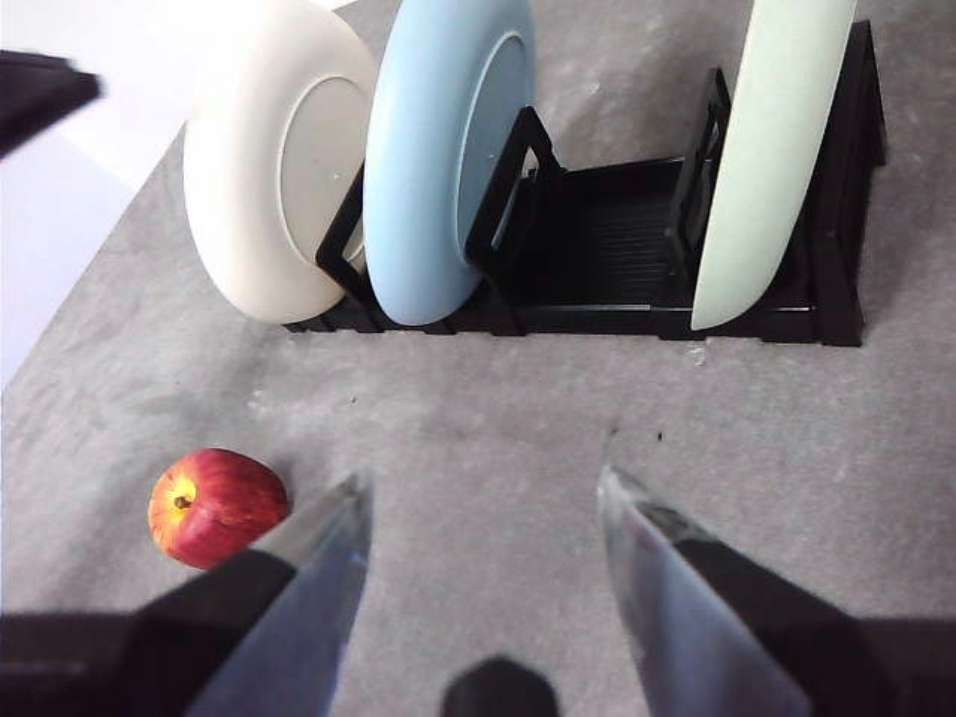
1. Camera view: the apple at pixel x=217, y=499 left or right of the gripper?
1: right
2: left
2
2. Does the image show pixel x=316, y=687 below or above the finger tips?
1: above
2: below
2
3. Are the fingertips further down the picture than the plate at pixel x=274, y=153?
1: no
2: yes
2
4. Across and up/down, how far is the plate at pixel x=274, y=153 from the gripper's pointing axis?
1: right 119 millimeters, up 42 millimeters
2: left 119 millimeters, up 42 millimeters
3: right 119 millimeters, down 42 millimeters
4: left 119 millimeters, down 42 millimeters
2
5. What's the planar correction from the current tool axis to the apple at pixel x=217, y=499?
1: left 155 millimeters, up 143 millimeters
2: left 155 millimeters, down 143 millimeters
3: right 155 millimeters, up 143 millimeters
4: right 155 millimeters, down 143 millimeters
2
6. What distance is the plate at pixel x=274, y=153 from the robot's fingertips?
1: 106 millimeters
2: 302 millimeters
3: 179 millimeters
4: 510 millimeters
2
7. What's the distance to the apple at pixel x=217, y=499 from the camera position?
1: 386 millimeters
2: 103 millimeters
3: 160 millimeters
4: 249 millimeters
1
